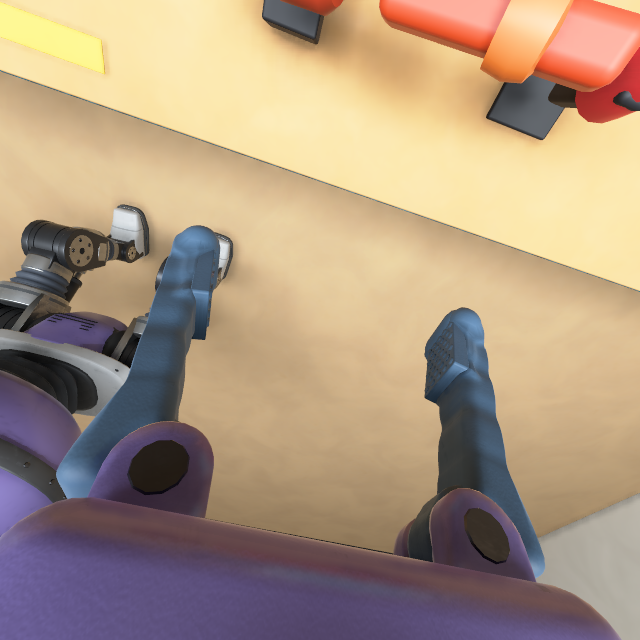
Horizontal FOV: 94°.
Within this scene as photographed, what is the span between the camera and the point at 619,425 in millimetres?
1690

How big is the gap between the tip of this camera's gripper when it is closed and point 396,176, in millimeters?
212

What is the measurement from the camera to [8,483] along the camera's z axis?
1.380 ft

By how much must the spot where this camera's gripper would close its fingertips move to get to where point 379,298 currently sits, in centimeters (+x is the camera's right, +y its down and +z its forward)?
(25.2, -8.2, 115.2)

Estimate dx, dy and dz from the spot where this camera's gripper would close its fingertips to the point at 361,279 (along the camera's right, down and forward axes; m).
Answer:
(0.167, -0.157, 1.102)

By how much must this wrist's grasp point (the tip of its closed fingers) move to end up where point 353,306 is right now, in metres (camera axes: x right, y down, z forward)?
(0.143, -0.048, 1.186)

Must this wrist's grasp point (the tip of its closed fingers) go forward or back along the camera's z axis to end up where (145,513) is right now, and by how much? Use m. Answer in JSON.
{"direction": "back", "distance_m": 0.096}

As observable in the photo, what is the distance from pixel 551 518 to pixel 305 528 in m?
2.152

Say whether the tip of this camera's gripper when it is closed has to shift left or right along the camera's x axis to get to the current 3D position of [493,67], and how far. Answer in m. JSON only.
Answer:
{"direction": "right", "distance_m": 0.080}

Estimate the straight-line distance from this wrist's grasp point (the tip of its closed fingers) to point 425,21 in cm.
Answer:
14.4

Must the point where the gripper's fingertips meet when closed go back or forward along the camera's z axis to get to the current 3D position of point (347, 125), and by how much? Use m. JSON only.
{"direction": "forward", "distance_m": 0.132}

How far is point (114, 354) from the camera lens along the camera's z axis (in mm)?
734

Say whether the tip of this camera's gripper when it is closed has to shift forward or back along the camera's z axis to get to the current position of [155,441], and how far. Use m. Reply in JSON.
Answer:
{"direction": "back", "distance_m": 0.081}

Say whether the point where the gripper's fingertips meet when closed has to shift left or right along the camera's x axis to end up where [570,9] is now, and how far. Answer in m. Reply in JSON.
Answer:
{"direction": "right", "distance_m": 0.101}

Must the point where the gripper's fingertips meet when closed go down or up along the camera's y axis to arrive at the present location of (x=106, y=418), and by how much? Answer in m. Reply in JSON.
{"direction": "down", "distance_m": 0.030}

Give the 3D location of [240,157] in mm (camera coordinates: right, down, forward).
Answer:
(-265, -542, 992)

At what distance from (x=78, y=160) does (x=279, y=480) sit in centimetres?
232.1

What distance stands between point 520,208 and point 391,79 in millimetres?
175

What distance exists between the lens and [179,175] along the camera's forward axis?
1039 millimetres

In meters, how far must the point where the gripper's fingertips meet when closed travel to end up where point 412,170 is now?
0.217
